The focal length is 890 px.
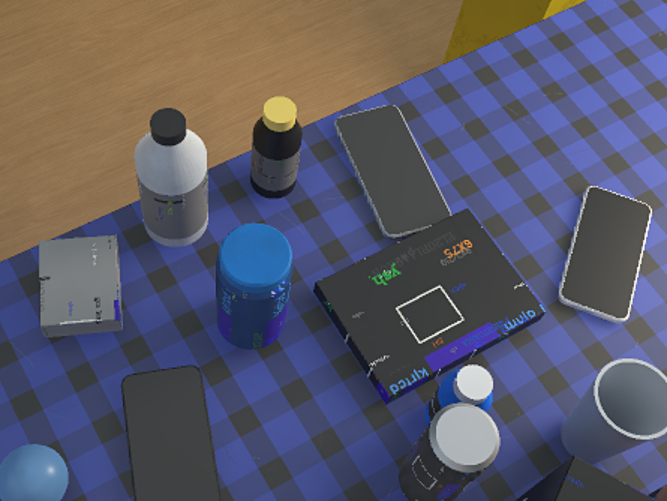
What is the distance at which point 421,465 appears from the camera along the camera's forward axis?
2.276 ft

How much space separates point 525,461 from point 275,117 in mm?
379

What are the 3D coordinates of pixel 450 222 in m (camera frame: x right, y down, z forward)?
(0.114, -0.027, 0.885)

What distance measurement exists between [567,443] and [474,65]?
17.20 inches

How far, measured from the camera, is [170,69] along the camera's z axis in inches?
80.37

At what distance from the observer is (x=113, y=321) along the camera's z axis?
2.596 ft

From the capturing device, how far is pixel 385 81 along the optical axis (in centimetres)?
209.4

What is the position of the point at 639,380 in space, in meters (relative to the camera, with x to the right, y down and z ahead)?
(0.254, 0.108, 0.755)

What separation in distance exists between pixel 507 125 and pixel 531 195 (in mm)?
90

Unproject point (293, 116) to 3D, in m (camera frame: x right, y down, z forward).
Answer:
(-0.037, -0.121, 0.809)

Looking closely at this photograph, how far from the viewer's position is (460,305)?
842 mm

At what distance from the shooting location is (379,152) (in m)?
0.932

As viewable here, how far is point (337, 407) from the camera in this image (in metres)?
0.801

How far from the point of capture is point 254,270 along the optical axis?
0.710 metres

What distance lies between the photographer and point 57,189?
6.089ft
